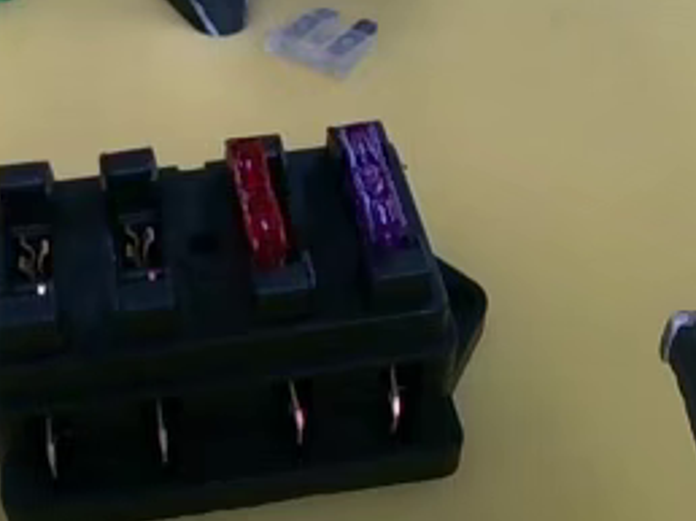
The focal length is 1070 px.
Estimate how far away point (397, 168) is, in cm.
14.6
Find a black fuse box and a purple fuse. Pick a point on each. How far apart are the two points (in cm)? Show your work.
Black fuse box: at (233, 333), depth ≈ 13.6 cm
Purple fuse: at (376, 198), depth ≈ 14.2 cm
Gap in the image plane ≈ 2.6 cm
Depth gap = 14.2 − 13.6 = 0.6 cm
Distance = √(gap in the image plane² + depth gap²) = √(2.6² + 0.6²) = 2.7 cm
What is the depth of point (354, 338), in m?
0.136
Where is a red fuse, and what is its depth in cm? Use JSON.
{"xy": [249, 171], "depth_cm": 14.5}
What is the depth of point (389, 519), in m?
0.150
